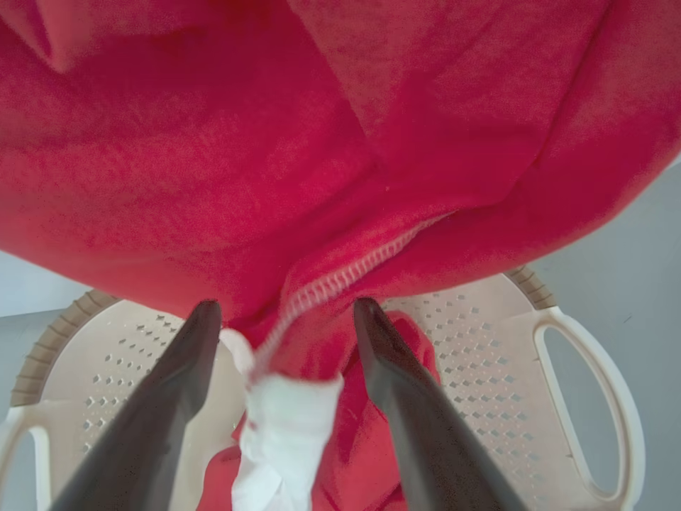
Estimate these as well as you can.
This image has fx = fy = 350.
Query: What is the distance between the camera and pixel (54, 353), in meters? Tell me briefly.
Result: Pixel (54, 353) appears at a camera distance of 0.174 meters.
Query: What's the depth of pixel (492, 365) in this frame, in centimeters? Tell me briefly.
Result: Pixel (492, 365) has a depth from the camera of 24.9 centimeters.
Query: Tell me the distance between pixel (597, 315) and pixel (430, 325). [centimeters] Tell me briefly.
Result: The segment joining pixel (597, 315) and pixel (430, 325) has a length of 31.3 centimeters.
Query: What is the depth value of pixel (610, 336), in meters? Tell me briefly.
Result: From where the picture was taken, pixel (610, 336) is about 0.459 meters away.
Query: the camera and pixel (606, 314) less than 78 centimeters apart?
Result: Yep.
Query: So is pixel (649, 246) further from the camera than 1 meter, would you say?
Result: Nope.
